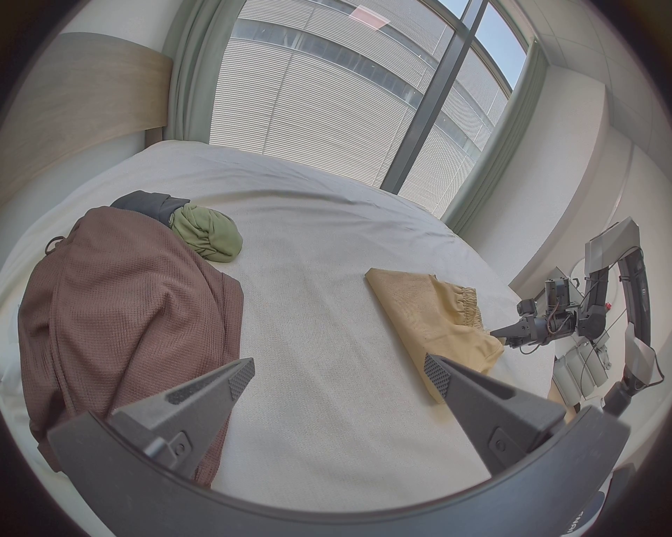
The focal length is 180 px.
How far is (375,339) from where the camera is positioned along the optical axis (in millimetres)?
248

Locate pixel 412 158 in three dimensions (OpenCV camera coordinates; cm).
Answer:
(59.2, -85.8, 120.7)

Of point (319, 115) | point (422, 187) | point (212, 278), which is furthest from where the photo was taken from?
point (422, 187)

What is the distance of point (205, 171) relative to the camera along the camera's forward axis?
1.502ft

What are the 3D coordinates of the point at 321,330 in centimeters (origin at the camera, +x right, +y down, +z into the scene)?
(-1.9, 8.0, 22.9)

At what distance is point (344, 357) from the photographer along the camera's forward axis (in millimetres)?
212

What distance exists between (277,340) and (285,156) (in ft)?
4.006

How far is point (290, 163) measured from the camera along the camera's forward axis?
0.919 metres

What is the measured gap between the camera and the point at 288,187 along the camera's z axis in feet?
1.847

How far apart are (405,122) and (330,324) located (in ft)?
5.161

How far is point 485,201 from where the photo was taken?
1.517 metres

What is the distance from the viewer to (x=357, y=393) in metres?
0.180

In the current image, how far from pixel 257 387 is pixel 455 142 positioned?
1975mm

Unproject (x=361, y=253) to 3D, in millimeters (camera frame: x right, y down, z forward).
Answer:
(57, -35, 409)

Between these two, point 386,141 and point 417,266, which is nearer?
point 417,266

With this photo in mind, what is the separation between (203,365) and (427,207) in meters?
1.907

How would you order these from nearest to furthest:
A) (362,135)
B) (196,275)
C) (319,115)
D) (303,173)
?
1. (196,275)
2. (303,173)
3. (319,115)
4. (362,135)

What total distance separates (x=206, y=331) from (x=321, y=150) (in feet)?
4.240

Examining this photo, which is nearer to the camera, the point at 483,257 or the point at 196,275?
the point at 196,275

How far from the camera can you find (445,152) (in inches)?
49.56

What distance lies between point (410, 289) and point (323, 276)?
0.156 meters

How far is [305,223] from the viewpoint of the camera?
16.45 inches

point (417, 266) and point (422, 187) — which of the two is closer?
point (417, 266)
